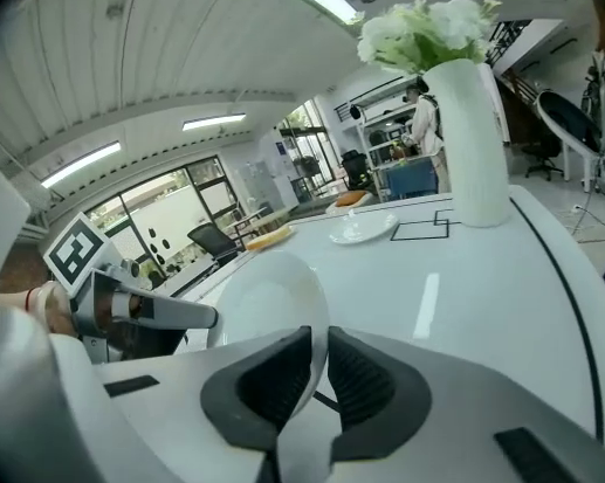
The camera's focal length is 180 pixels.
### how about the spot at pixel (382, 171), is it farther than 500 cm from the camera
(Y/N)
N

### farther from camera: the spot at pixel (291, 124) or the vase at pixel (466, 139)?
the spot at pixel (291, 124)

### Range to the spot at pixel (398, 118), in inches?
94.4 in

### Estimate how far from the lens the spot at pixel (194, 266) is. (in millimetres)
3873 mm

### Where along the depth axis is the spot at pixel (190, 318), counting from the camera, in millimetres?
148 mm

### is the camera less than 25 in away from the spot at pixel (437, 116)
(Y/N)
N

